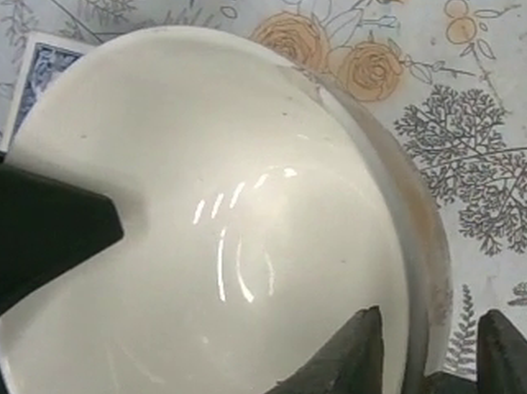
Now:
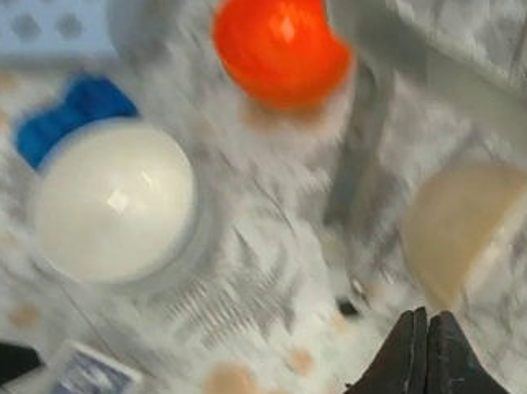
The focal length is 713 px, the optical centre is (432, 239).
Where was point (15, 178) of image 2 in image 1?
out of view
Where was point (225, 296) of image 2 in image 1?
out of view
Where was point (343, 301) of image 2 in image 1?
out of view
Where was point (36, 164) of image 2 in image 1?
out of view
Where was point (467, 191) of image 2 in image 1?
out of view
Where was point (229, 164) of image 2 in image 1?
out of view
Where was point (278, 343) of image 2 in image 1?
out of view
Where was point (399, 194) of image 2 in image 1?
out of view
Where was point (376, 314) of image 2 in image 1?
out of view
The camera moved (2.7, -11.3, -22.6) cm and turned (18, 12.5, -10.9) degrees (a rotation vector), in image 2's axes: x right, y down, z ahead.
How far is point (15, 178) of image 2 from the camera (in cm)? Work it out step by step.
Same point in image 1: out of view, so can't triangulate
Depth ≈ 59.0 cm
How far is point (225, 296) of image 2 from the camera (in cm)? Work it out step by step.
Same point in image 1: out of view, so can't triangulate
Depth ≈ 55.8 cm
